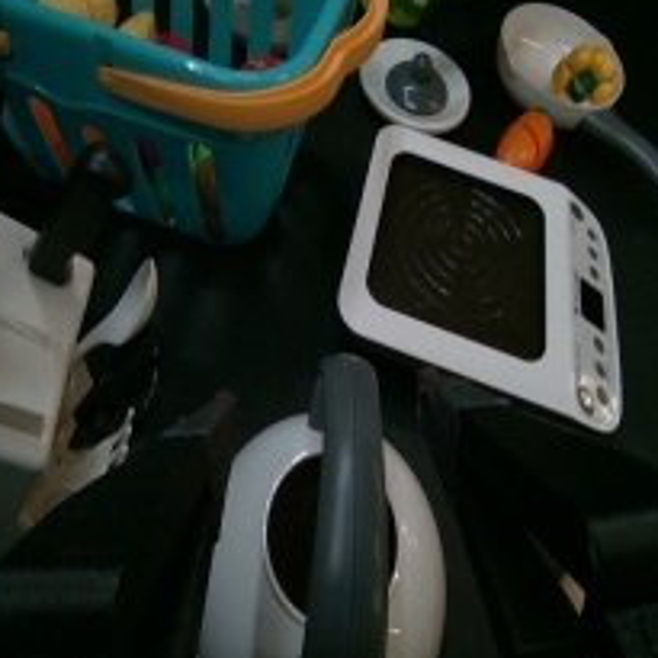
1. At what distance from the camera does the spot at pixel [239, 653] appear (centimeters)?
Approximately 19 cm.
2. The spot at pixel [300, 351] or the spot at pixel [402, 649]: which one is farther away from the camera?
The farther one is the spot at pixel [300, 351].
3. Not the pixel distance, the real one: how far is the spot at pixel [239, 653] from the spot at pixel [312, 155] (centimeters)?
28 cm
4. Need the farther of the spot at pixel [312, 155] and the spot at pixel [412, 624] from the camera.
Looks like the spot at pixel [312, 155].
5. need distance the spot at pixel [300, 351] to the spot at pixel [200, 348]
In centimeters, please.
Around 6 cm, point to point.
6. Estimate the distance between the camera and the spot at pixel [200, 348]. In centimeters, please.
Depth: 31 cm.
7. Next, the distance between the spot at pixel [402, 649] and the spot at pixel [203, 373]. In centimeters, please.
The distance is about 16 cm.
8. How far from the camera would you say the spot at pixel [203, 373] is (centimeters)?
Roughly 30 cm.
